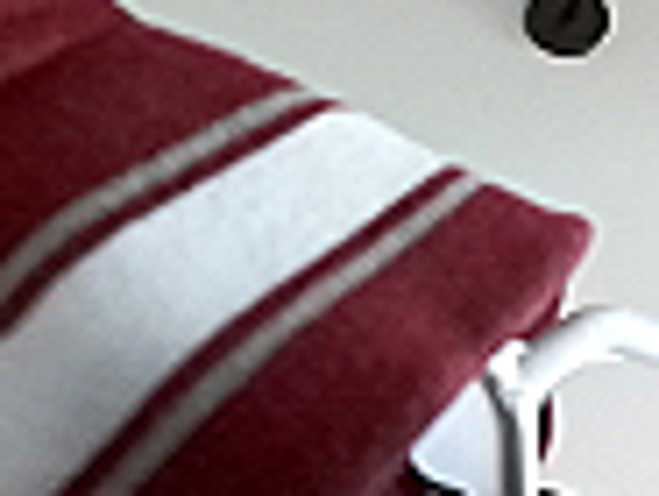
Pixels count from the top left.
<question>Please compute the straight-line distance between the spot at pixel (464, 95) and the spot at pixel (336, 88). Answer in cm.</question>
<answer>6.4cm</answer>
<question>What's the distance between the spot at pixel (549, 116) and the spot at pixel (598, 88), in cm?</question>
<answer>3.3cm</answer>
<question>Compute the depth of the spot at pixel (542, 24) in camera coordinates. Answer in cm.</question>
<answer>32.2cm</answer>
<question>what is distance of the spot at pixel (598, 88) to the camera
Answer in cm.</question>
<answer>31.8cm</answer>
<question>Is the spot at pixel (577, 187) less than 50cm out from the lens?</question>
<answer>Yes</answer>
